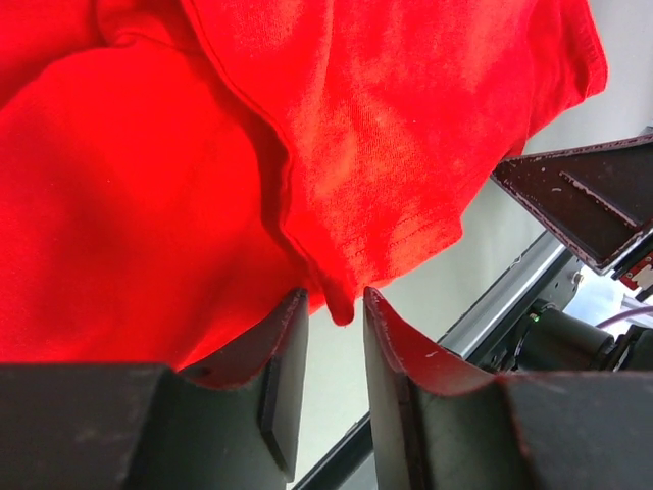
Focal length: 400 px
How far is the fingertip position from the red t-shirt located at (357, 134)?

Roughly 60 mm.

